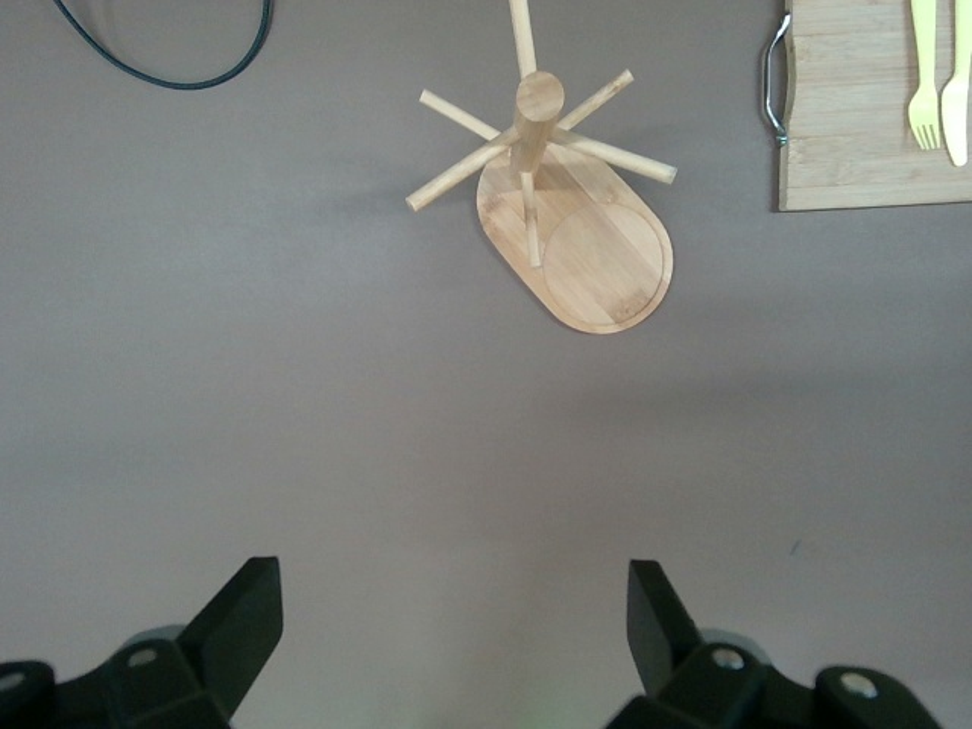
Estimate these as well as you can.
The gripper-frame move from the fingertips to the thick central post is 35mm right, 189mm up and 145mm forward.
